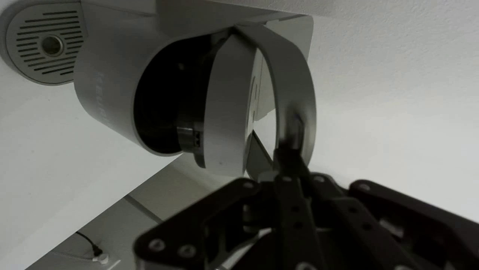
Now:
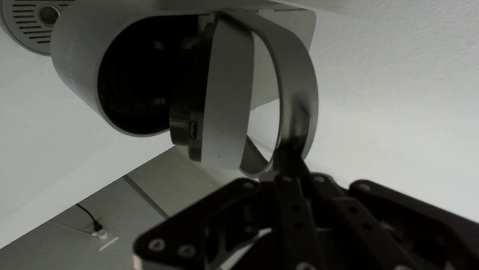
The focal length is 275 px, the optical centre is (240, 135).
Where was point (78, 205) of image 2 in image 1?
[77, 232]
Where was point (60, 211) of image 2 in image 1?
[67, 240]
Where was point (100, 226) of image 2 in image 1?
[100, 251]
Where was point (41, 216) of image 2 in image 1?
[49, 247]
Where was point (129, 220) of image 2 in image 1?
[131, 241]
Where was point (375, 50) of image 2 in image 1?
[364, 50]
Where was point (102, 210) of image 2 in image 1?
[101, 233]
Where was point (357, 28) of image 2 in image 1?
[346, 31]
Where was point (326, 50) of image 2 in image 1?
[317, 53]
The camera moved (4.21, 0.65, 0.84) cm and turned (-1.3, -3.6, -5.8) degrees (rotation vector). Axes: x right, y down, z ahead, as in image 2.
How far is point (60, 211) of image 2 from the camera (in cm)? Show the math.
Same point in image 1: (67, 240)
Lens distortion: small
Corrected for the turn = (67, 240) rotated by (1.3, 3.6, 5.8) degrees = (83, 213)
Parallax in x = 83 − 60 = 23 px
Pixels from centre = 83 − 240 = -157 px
Depth = (focal length × move right − pixels from centre × move ahead) ÷ parallax = (275 × 4.21 − (-157) × 0.84) ÷ 23 = (1157.75 − (-131.88)) ÷ 23 = 1289.63 ÷ 23 = 56.1 cm
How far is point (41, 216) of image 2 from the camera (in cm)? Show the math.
Same point in image 1: (49, 247)
Lens distortion: small
Corrected for the turn = (49, 247) rotated by (1.3, 3.6, 5.8) degrees = (66, 217)
Parallax in x = 66 − 41 = 25 px
Pixels from centre = 66 − 240 = -174 px
Depth = (focal length × move right − pixels from centre × move ahead) ÷ parallax = (275 × 4.21 − (-174) × 0.84) ÷ 25 = (1157.75 − (-146.16)) ÷ 25 = 1303.91 ÷ 25 = 52.2 cm
